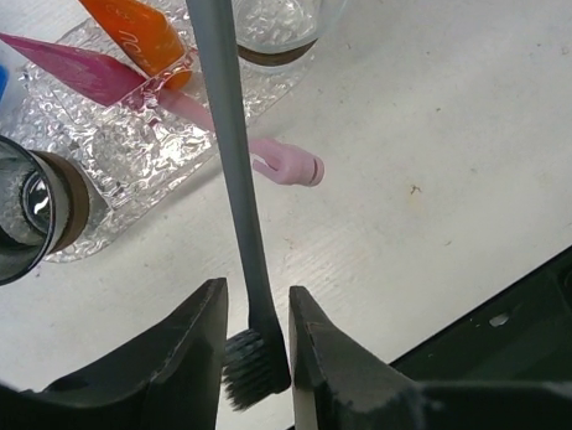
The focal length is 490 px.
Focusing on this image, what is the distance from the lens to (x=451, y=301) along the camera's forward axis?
1.249 feet

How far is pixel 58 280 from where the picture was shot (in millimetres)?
364

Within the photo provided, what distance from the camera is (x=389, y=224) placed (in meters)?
0.373

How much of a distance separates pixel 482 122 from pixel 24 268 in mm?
323

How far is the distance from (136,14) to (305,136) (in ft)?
0.568

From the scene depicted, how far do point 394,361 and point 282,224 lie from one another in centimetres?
14.1

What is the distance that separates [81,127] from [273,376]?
8.22 inches

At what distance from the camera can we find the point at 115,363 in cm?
8.2

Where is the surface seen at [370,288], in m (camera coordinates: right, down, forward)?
(0.065, 0.057, 0.377)

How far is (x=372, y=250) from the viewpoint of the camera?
0.374 meters

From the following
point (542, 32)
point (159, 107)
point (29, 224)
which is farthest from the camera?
point (542, 32)

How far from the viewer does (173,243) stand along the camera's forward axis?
1.200 feet

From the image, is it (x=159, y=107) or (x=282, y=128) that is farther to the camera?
(x=282, y=128)

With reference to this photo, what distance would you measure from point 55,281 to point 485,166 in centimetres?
33.9

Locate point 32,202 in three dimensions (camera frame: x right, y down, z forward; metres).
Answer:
(-0.182, -0.009, 0.343)

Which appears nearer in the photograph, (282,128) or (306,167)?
(306,167)

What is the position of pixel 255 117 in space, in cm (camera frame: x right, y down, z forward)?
(-2.2, -7.1, 35.8)

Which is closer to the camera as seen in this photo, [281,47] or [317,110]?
[281,47]

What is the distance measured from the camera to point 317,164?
0.684 feet

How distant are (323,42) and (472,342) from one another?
0.842 feet

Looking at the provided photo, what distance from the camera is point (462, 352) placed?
1.262ft

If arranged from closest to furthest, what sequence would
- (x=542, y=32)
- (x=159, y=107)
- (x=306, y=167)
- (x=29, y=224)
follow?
(x=306, y=167)
(x=159, y=107)
(x=29, y=224)
(x=542, y=32)

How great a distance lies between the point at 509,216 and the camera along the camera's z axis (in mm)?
377
